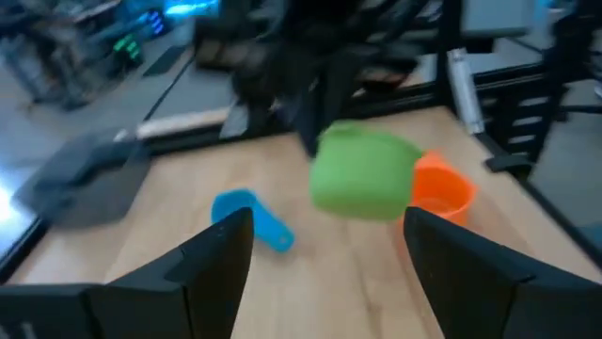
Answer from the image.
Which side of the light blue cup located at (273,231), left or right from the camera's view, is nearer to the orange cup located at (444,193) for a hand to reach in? Right
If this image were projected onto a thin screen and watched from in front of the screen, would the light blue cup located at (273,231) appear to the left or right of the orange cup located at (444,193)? Left
